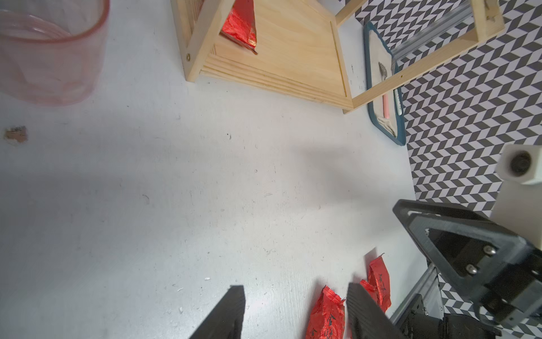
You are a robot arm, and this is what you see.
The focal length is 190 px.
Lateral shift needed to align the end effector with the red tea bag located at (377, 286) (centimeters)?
16.9 cm right
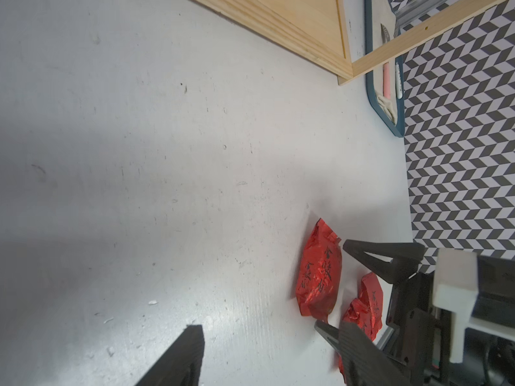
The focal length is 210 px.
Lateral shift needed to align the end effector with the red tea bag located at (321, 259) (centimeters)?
6.4 cm right
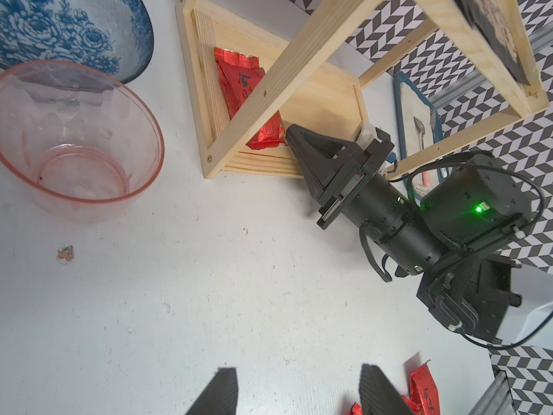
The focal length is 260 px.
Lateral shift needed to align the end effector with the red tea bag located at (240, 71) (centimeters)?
4.7 cm left
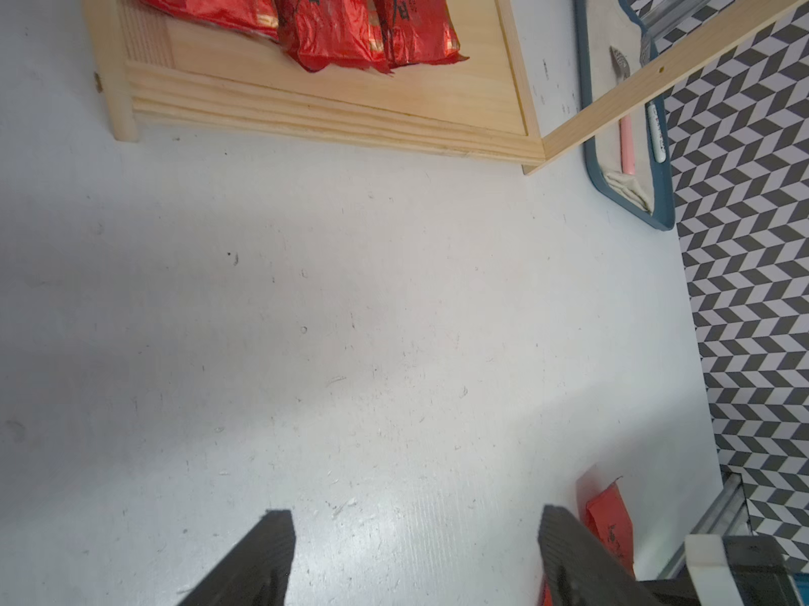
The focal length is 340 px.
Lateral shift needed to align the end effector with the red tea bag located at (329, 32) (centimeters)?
3.6 cm left
